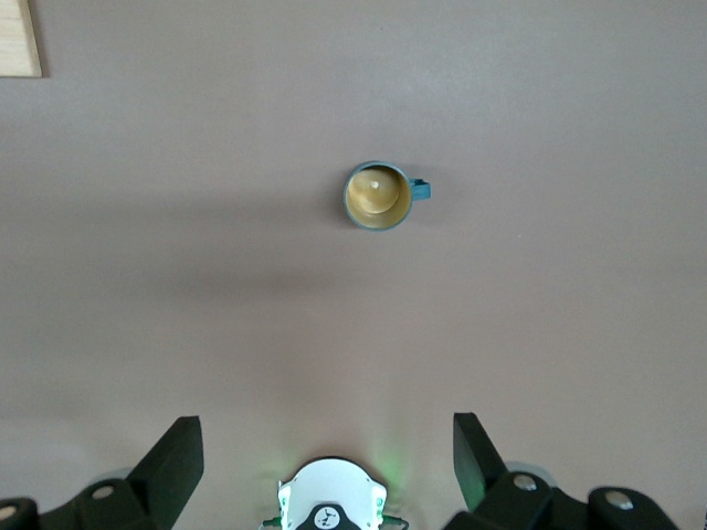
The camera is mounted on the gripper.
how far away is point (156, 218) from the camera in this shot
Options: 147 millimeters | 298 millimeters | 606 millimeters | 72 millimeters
606 millimeters

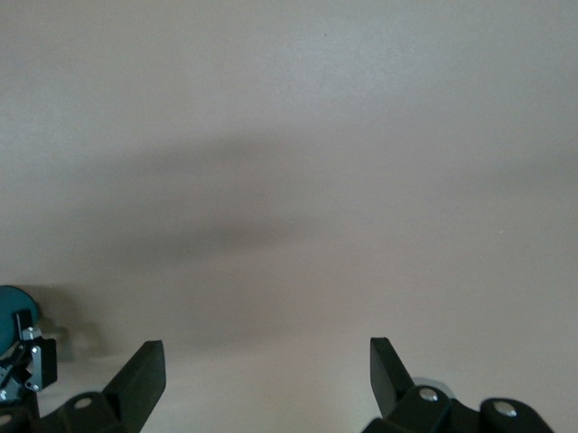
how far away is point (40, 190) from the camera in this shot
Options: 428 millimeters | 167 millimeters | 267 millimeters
428 millimeters

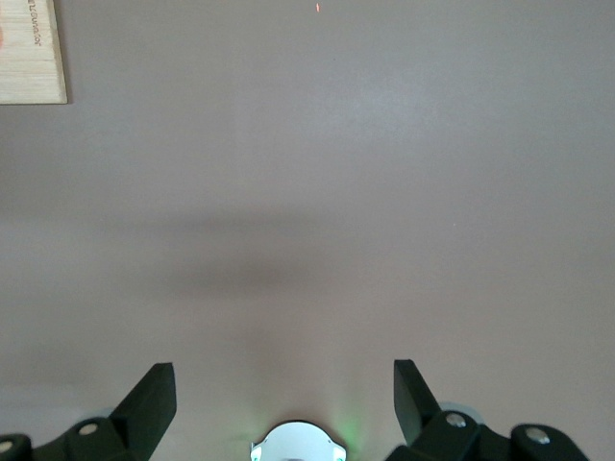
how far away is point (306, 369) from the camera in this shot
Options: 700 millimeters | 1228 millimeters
700 millimeters

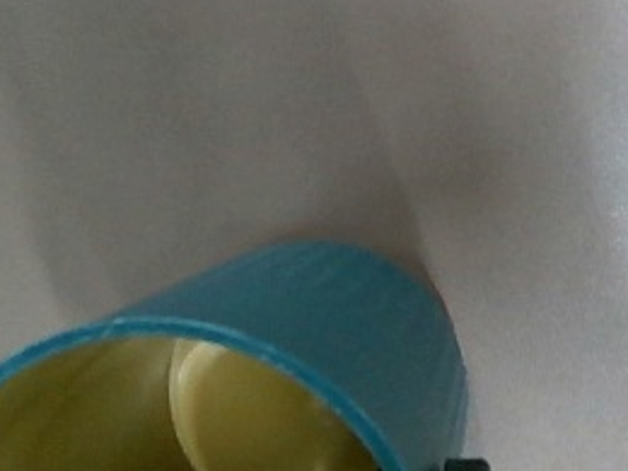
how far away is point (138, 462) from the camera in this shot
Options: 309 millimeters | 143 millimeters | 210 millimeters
210 millimeters

